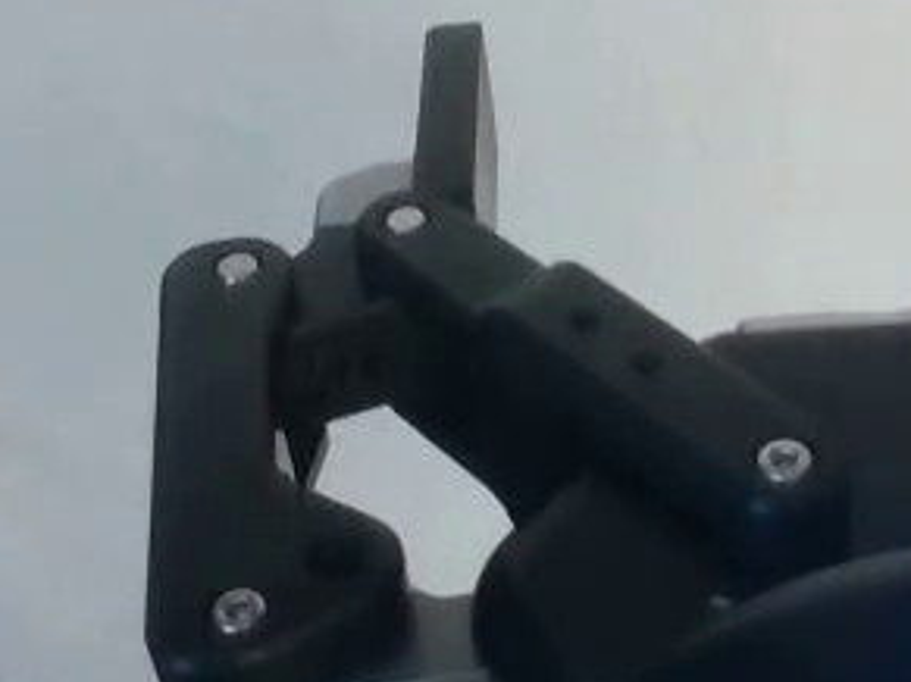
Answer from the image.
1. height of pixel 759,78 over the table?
~0.0 cm.
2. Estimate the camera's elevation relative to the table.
~47.6 cm.
